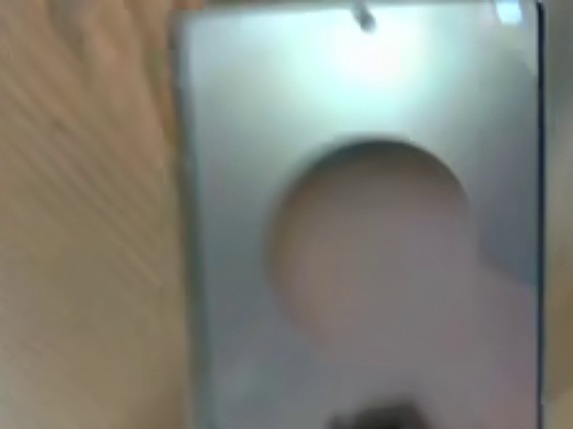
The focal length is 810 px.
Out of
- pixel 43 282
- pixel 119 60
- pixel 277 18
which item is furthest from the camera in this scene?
pixel 43 282

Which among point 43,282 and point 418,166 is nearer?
point 418,166

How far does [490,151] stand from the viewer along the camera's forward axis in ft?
0.543

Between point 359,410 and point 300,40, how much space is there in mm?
75

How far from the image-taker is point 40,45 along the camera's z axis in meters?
0.223

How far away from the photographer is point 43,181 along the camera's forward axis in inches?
10.26

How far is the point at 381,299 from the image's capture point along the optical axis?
6.44 inches

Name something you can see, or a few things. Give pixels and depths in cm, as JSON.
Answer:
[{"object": "phone", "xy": [361, 282], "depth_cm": 16.2}]

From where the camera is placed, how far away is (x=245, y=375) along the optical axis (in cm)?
16.1

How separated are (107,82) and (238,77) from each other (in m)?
0.105

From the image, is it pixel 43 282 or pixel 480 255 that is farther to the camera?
pixel 43 282

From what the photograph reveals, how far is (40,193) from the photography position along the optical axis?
0.865ft

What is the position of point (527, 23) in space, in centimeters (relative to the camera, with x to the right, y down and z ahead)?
(4.5, -3.7, 16.4)

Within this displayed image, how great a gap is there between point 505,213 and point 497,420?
44mm

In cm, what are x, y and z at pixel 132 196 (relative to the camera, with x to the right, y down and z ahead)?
(-5.7, -0.7, 29.1)

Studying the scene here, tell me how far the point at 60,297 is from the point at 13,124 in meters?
0.095

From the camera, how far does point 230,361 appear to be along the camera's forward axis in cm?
16.0

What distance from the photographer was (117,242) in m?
0.305
